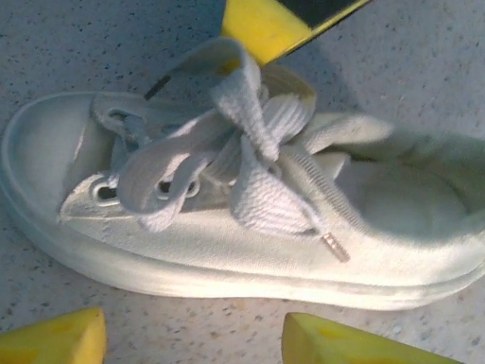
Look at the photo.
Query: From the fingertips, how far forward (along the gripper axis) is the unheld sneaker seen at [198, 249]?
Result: 6.4 cm
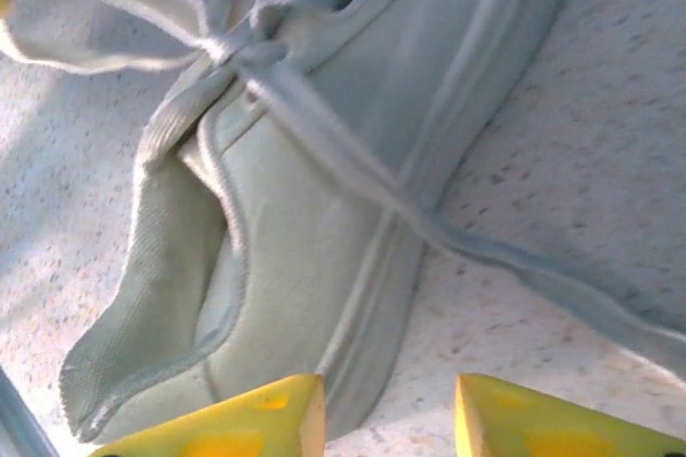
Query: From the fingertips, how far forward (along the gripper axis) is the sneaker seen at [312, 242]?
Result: 5.7 cm
